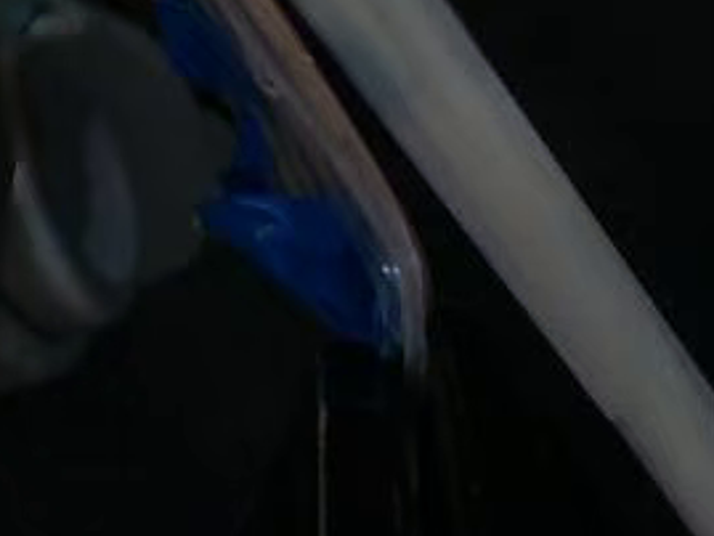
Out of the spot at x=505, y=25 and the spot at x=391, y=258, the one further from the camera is the spot at x=505, y=25.
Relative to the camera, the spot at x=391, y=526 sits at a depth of 8 cm.
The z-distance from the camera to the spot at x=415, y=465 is 8 cm.
